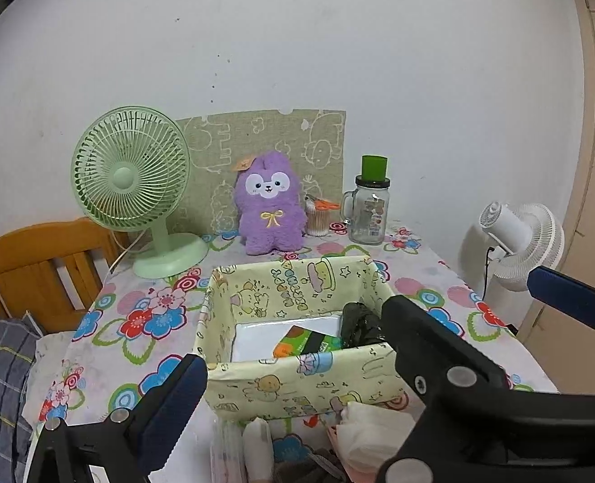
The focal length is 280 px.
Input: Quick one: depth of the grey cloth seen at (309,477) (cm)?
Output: Somewhere near 15.6 centimetres.
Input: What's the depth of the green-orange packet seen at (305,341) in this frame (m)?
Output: It's about 0.298 metres away.
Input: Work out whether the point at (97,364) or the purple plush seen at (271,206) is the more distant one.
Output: The purple plush seen at (271,206), by depth.
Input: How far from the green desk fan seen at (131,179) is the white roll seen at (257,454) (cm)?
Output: Straight line: 40.2 centimetres.
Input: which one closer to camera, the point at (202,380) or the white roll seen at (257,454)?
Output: The point at (202,380), by the look of it.
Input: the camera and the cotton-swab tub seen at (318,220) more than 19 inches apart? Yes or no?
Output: Yes
